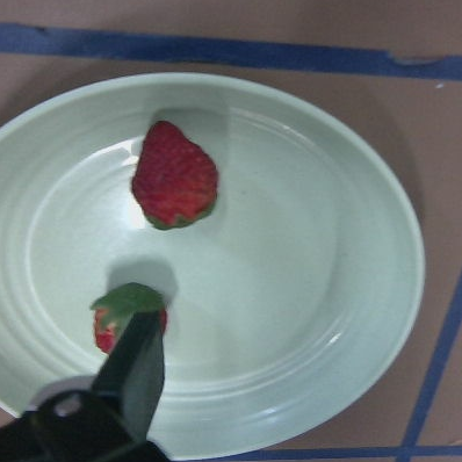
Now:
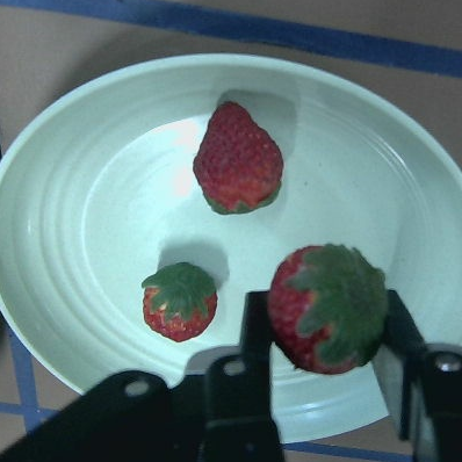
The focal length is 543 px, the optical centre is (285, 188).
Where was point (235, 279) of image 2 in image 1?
[184, 293]
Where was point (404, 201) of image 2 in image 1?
[339, 197]
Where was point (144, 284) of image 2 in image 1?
[93, 307]
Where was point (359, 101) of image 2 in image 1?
[283, 107]
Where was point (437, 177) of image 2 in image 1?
[365, 170]
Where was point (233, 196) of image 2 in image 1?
[171, 211]
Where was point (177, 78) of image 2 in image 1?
[107, 102]
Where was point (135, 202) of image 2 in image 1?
[79, 230]
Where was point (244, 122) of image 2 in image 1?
[176, 139]
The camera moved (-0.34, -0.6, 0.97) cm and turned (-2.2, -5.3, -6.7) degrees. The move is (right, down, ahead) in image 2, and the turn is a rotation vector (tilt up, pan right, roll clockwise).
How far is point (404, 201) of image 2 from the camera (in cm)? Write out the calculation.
In image 1: (339, 197)
Lens distortion: small
Without the rotation = (339, 197) rotated by (2.2, 5.3, 6.7) degrees = (390, 185)
Parallax in y = 185 - 201 = -16 px
Pixels from centre = 185 - 188 = -3 px
Depth = (focal length * move down - pixels from centre * move ahead) / parallax = (543 * (-0.6) - (-3) * 0.97) / (-16) = (-325.8 - (-2.91)) / (-16) = -322.89 / (-16) = 20.2 cm
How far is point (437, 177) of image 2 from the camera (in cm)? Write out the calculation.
In image 1: (365, 170)
Lens distortion: small
Without the rotation = (365, 170) rotated by (2.2, 5.3, 6.7) degrees = (420, 161)
Parallax in x = 420 - 437 = -17 px
Pixels from centre = 420 - 285 = 135 px
Depth = (focal length * move right - pixels from centre * move ahead) / parallax = (543 * (-0.34) - 135 * 0.97) / (-17) = (-184.62 - 130.95) / (-17) = -315.57 / (-17) = 18.6 cm
